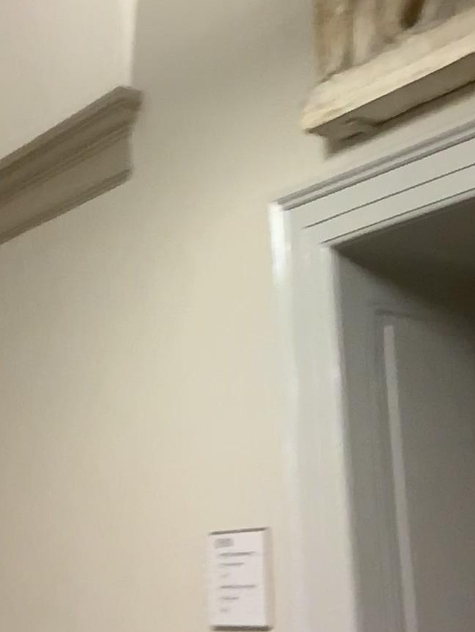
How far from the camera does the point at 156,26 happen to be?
3435 mm

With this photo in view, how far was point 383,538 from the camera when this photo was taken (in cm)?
263

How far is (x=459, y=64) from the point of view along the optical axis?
233 centimetres

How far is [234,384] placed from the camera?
2916 millimetres

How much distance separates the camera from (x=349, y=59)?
2584 mm

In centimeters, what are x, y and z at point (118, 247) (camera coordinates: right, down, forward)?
(-35, -20, 342)

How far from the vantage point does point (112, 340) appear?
3367 mm

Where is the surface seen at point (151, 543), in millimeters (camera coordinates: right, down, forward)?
(-222, 584, 3096)

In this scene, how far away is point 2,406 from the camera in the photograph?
3.87m

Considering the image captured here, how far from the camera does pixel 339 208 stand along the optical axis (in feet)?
8.47

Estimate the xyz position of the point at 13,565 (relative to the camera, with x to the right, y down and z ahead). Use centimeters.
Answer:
(-69, 76, 369)

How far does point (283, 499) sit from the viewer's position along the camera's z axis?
269 centimetres
